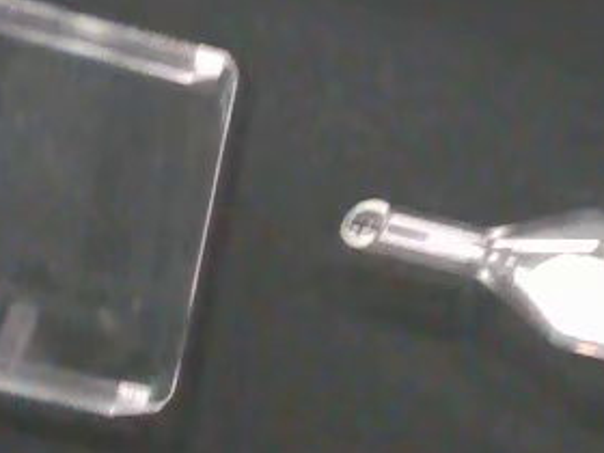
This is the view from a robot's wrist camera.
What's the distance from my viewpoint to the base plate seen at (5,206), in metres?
0.313
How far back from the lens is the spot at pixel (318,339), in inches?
12.7
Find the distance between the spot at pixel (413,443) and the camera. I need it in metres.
0.319
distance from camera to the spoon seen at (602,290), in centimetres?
33.6
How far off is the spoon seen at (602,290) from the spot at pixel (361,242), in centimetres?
6.2
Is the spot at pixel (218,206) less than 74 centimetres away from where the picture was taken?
Yes
